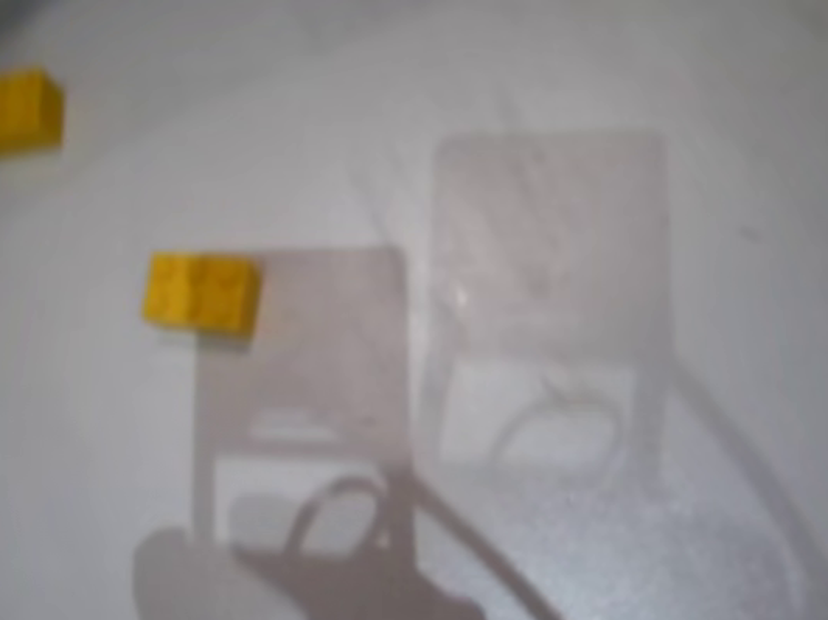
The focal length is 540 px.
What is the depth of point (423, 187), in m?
0.131
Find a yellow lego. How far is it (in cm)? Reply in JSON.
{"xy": [14, 109], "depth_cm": 14.7}
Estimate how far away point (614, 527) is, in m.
0.119
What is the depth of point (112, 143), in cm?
14.7
